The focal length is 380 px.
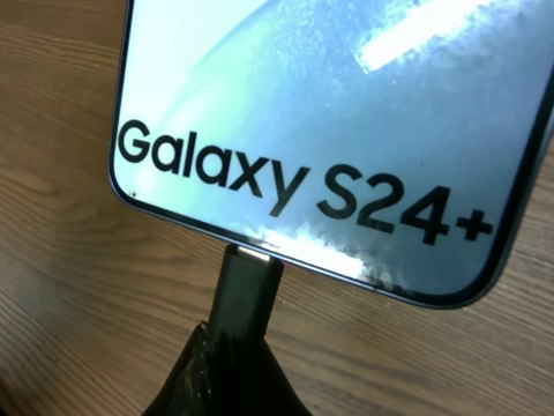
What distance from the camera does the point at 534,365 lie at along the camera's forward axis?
219 mm

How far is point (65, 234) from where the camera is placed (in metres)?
0.345

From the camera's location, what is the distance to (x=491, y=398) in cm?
22.1

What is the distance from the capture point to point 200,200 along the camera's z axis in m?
0.072

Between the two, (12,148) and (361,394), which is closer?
(361,394)

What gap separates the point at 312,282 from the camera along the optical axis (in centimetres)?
26.4

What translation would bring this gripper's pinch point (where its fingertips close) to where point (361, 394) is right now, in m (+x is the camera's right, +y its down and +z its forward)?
(0.062, 0.081, 0.144)

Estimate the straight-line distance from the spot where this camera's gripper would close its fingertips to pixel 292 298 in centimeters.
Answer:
17.5

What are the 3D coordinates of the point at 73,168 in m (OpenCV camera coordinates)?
(-0.208, -0.041, 0.362)

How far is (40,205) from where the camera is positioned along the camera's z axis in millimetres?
364

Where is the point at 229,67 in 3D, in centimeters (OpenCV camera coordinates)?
(-0.9, -2.6, 6.8)

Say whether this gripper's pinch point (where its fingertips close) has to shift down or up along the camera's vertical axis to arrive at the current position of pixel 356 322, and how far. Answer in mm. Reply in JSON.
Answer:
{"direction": "down", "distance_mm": 40}

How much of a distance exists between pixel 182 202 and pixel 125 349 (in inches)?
10.72

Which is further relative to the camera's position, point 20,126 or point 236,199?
point 20,126

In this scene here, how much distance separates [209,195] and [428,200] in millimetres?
38

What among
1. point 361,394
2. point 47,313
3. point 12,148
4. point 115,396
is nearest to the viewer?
point 361,394

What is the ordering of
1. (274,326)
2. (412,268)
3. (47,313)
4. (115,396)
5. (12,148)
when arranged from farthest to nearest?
(12,148)
(47,313)
(115,396)
(274,326)
(412,268)

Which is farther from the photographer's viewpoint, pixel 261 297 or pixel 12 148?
pixel 12 148

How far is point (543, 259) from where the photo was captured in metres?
0.229

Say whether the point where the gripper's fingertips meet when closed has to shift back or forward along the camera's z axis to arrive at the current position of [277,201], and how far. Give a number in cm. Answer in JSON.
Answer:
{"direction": "back", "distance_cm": 2.7}

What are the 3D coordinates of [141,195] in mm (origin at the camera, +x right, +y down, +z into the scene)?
(-29, -3, 77)

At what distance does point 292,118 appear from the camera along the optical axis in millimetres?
65

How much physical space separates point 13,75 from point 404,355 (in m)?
0.520

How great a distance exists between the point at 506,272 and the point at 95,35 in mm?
443

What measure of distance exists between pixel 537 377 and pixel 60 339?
1.151 feet

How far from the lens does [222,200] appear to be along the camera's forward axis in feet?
0.233

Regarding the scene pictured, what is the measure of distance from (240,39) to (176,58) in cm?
1.4
